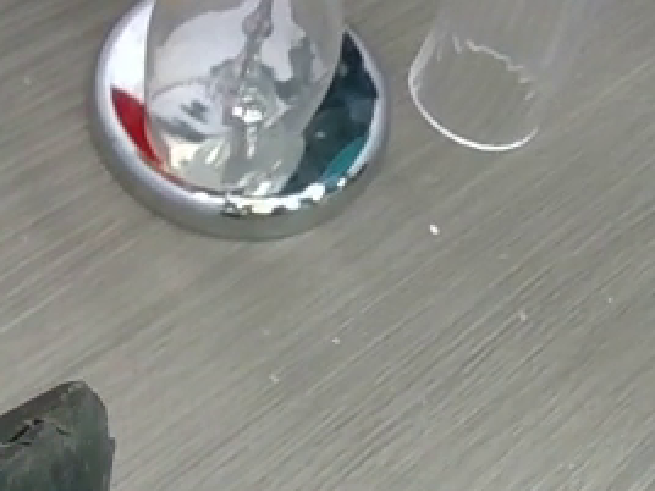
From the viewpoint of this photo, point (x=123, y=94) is 51.7 centimetres away.
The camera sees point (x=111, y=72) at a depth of 52.1 centimetres.
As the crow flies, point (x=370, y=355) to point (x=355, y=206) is 8.0 centimetres.
